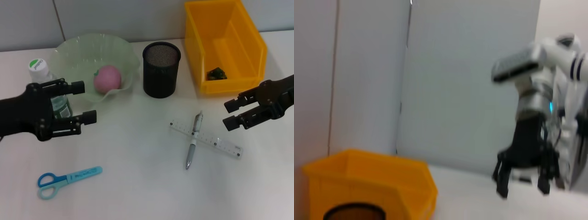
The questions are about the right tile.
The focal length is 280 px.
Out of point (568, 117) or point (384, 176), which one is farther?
point (568, 117)

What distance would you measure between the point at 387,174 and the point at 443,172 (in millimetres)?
308

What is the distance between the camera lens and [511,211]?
66.1 centimetres

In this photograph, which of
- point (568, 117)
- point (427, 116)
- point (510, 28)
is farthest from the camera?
point (568, 117)

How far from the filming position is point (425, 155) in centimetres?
95.3

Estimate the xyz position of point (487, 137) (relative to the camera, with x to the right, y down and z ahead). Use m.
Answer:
(0.159, 0.086, 0.894)

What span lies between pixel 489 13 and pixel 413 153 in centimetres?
51.4

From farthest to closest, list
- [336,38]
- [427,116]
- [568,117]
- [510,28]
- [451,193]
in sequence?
[568,117]
[427,116]
[510,28]
[451,193]
[336,38]

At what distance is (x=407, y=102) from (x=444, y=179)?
29.4cm

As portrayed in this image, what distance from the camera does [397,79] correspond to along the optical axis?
88.9 centimetres

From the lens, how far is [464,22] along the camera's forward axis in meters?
0.87

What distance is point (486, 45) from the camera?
0.86 m

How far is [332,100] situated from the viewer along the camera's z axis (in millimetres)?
565

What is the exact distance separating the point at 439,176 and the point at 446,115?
0.663ft

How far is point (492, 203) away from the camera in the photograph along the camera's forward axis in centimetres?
69.3

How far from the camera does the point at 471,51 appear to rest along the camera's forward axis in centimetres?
87.4

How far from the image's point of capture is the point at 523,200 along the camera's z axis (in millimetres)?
728

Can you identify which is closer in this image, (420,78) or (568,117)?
(420,78)

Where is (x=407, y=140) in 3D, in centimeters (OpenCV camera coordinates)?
(-10.5, 10.2, 96.3)

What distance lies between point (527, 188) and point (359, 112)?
1.675 feet

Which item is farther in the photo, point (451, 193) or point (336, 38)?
point (451, 193)

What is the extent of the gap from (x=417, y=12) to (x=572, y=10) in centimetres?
191.3

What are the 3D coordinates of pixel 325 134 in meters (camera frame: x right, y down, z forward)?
(-0.223, 0.047, 0.563)
